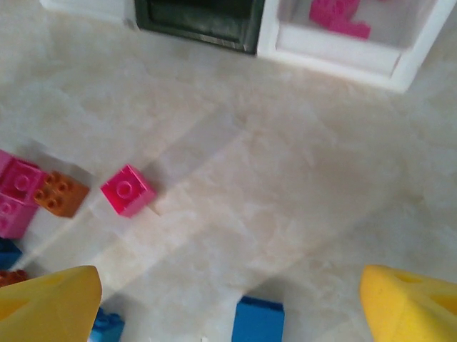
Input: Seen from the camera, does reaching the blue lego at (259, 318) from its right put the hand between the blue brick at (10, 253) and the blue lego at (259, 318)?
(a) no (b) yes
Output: (a) no
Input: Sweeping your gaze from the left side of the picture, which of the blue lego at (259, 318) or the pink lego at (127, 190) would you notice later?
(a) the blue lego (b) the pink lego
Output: (a) the blue lego
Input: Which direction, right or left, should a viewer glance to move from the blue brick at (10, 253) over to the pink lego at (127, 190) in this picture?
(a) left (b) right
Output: (b) right
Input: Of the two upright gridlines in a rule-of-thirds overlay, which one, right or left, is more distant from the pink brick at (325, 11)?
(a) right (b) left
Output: (b) left
